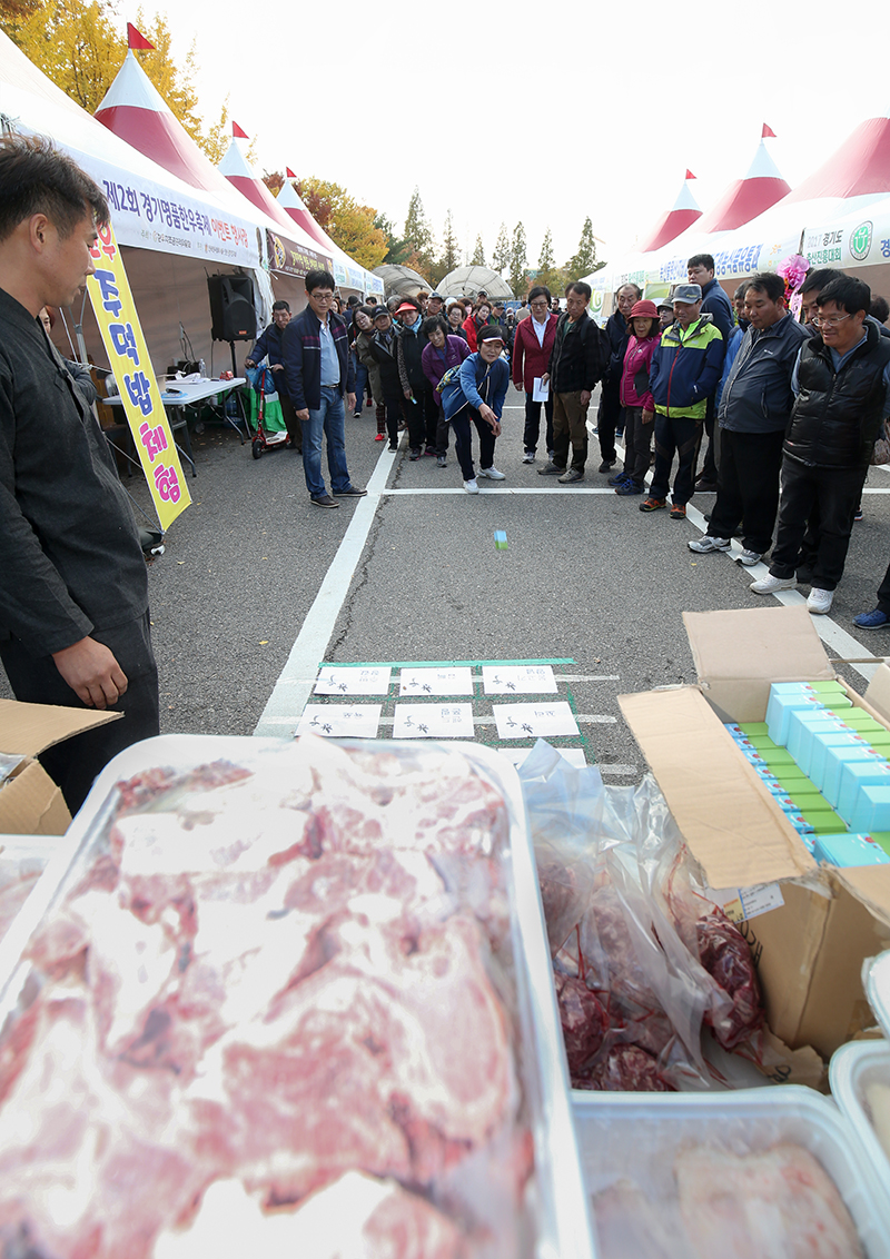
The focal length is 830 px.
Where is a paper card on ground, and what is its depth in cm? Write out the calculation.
Position in the image: (563, 752)
Edges: (497, 750), (585, 759)
Size in pixels = √((585 - 497)² + (759 - 750)²) = 88 px
True size ≈ 32.7 cm
Depth = focal length × true size / size in pixels = 830 × 32.7 / 88 = 308.4 cm
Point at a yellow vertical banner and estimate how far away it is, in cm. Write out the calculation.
Position in the image: (135, 378)
Edges: (99, 229), (170, 524)
Size in pixels = √((170 - 99)² + (524 - 229)²) = 303 px
True size ≈ 167.2 cm
Depth = focal length × true size / size in pixels = 830 × 167.2 / 303 = 458.0 cm
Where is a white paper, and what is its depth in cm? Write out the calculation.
Position in the image: (534, 721)
Edges: (495, 719), (574, 719)
Size in pixels = 574 - 495 = 79 px
True size ≈ 31.2 cm
Depth = focal length × true size / size in pixels = 830 × 31.2 / 79 = 327.8 cm
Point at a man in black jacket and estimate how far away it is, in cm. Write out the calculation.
Position in the image: (754, 423)
Edges: (739, 559), (774, 275)
Size in pixels = √((774 - 739)² + (559 - 275)²) = 286 px
True size ≈ 153.7 cm
Depth = focal length × true size / size in pixels = 830 × 153.7 / 286 = 446.1 cm
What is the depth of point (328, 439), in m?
6.095
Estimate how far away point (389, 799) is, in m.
1.626
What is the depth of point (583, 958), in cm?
180.5
